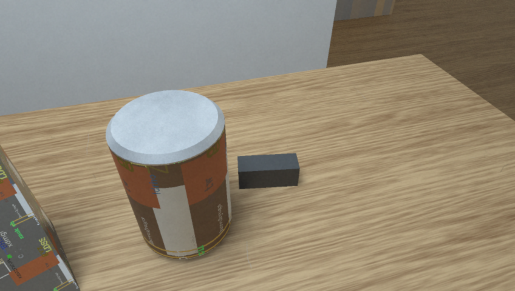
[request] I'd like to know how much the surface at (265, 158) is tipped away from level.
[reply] around 0 degrees
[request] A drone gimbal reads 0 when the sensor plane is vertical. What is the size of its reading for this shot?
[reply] around 42 degrees
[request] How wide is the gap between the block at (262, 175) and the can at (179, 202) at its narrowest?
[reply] around 1.8 centimeters
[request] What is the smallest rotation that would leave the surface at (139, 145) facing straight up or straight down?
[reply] around 0 degrees
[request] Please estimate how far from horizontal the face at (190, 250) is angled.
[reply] around 90 degrees
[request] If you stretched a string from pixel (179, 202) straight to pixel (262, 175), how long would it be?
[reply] around 10.7 centimeters
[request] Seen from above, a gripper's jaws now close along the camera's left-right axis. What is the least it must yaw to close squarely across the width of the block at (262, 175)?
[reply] around 85 degrees
